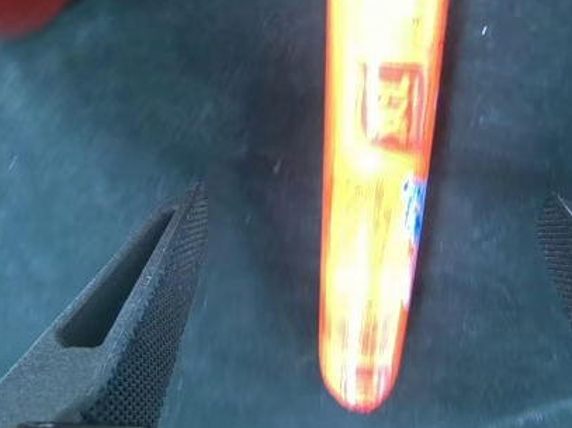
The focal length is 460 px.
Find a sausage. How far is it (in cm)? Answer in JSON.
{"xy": [378, 183], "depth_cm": 11.5}
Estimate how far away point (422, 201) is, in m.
0.12
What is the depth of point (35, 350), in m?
0.08
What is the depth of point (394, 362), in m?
0.15
